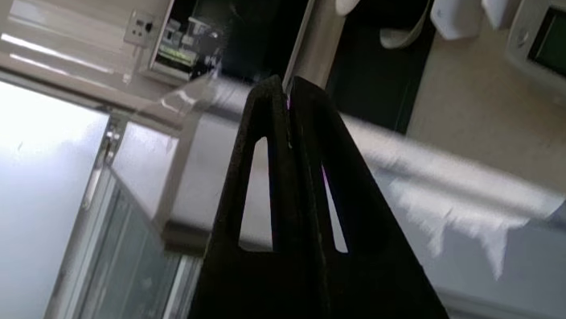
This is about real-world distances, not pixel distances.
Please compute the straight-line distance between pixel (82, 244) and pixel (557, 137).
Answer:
58.4 centimeters or so.
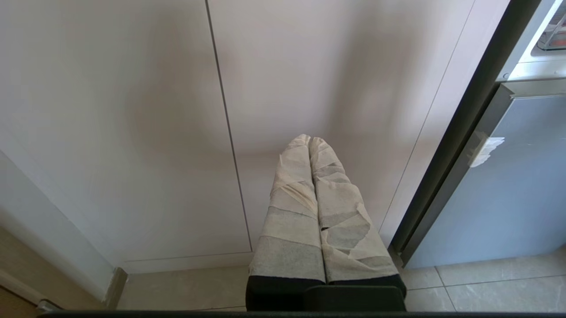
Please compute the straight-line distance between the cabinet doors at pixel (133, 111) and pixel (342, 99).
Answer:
42.9 centimeters or so.
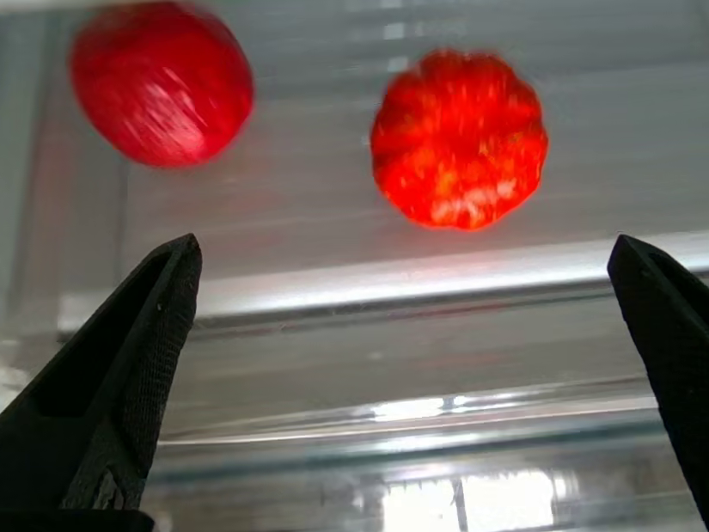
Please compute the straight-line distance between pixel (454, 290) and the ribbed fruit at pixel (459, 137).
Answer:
10.9 centimeters or so.
